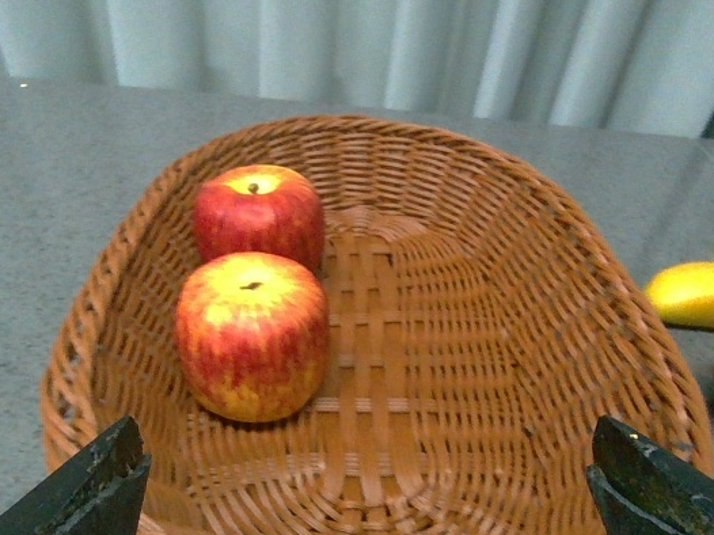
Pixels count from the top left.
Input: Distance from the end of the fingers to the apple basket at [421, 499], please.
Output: Approx. 134 mm
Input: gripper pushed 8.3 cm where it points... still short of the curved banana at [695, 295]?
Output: Yep
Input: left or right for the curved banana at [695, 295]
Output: Right
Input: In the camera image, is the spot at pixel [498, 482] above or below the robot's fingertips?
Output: Below
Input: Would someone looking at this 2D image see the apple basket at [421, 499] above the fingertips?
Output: Nope
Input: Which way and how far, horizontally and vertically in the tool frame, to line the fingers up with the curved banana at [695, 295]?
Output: 217 mm right / 79 mm down
